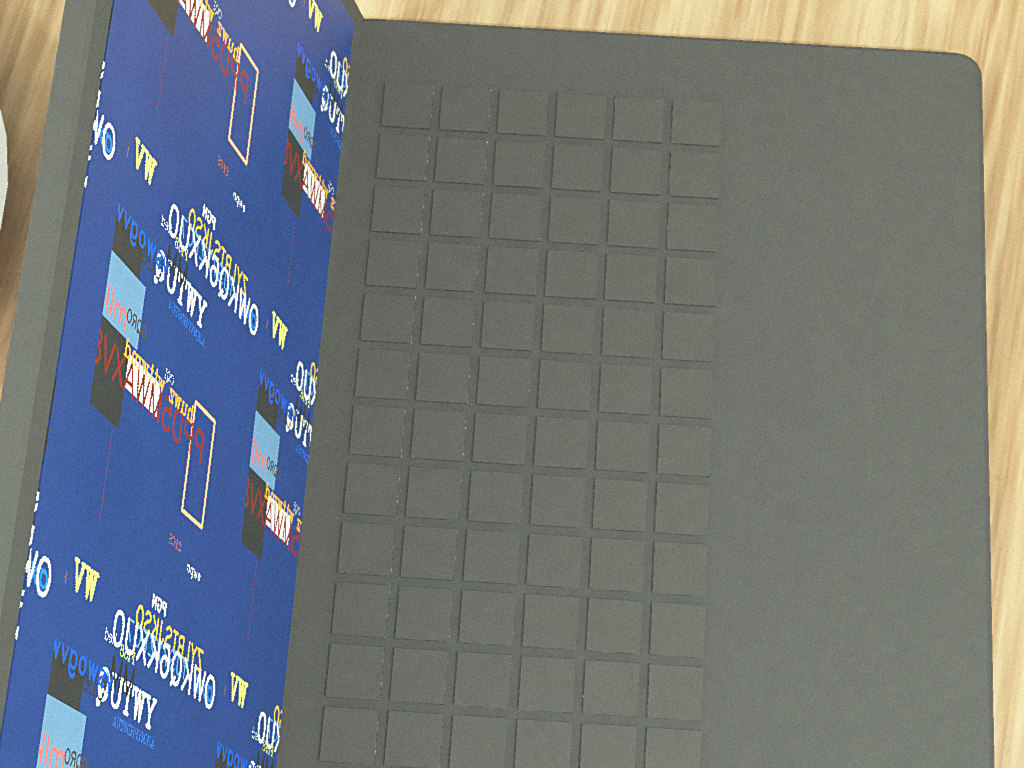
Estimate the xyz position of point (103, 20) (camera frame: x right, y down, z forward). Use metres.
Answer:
(-0.096, -0.086, 0.501)

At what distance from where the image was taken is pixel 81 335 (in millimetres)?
484

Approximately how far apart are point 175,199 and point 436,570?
0.511ft

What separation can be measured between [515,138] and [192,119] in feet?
0.536

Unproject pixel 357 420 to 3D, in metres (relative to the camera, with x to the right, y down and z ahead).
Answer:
(-0.048, 0.011, 0.657)

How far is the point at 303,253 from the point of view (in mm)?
643

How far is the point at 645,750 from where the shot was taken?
621 mm

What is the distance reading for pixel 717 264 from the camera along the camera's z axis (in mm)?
678

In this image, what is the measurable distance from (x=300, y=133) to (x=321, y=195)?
1.03 inches

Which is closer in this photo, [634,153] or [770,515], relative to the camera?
[770,515]

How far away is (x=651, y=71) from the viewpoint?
703 millimetres

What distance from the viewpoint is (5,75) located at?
0.715 metres

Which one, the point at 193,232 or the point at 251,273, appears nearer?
the point at 193,232

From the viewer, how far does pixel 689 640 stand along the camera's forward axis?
2.074ft

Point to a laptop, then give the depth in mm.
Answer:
[495, 400], 660 mm

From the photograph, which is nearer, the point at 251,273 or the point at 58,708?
the point at 58,708

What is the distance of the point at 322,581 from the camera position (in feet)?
2.097

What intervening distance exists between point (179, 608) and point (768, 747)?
0.611 feet
